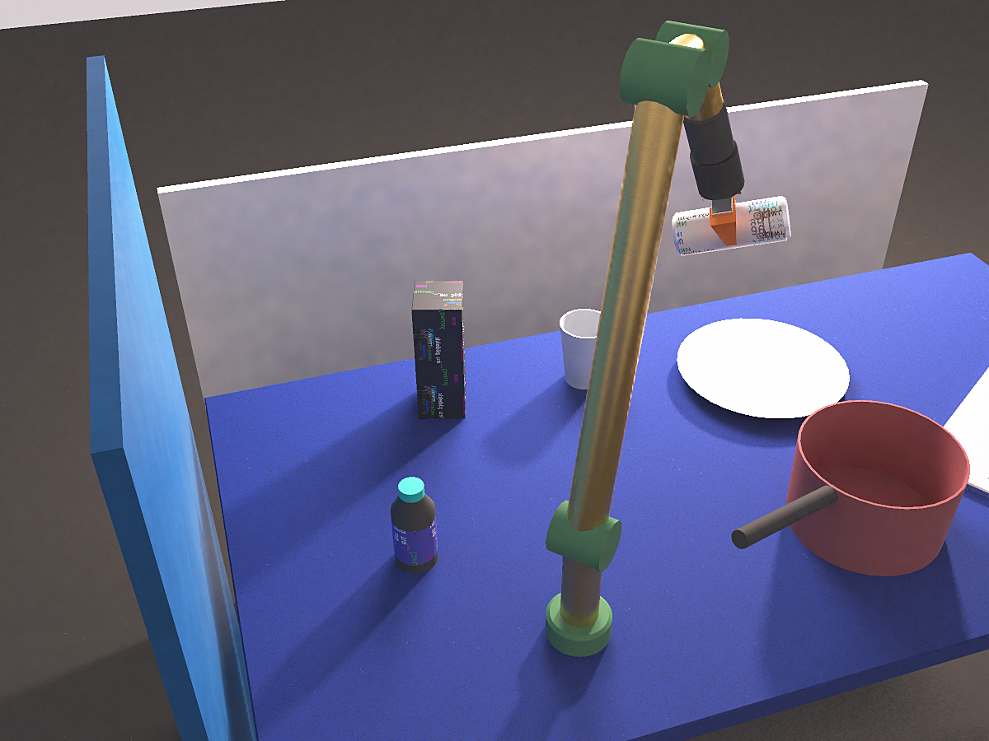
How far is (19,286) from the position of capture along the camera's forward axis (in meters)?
3.134

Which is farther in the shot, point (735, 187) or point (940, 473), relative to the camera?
point (940, 473)

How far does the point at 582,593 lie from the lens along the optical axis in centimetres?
111.5

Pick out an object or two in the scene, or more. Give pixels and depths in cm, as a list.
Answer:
- bottle (414, 528): 121.5 cm
- pot (874, 472): 139.4 cm

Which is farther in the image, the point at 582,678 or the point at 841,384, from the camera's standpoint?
the point at 841,384

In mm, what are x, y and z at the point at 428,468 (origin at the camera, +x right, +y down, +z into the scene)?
(-89, 134, 1412)

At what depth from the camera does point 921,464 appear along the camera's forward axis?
52.81 inches

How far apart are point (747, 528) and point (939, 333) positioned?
735mm

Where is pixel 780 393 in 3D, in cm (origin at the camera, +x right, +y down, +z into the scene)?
(42.2, 3.3, 153.4)

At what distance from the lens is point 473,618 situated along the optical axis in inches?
47.42

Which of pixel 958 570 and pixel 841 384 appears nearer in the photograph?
pixel 958 570

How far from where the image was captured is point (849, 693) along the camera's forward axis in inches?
76.79

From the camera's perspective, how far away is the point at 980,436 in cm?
143.9

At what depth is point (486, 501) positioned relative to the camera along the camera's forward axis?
1.360 metres

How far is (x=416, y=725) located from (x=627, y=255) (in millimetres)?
539

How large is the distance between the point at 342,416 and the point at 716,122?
69.1cm

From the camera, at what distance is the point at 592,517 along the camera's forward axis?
41.71 inches

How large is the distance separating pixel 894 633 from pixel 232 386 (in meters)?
1.145
